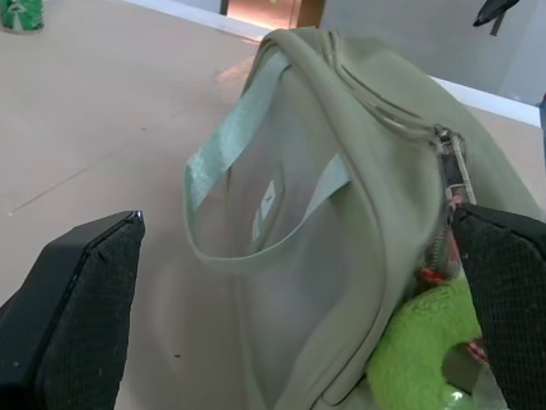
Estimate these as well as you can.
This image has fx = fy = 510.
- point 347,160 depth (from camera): 20.5 centimeters.
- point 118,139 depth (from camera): 46.7 centimeters.
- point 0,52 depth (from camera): 58.7 centimeters.
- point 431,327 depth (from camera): 17.1 centimeters.
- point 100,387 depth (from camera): 7.5 centimeters.
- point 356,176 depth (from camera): 19.8 centimeters.
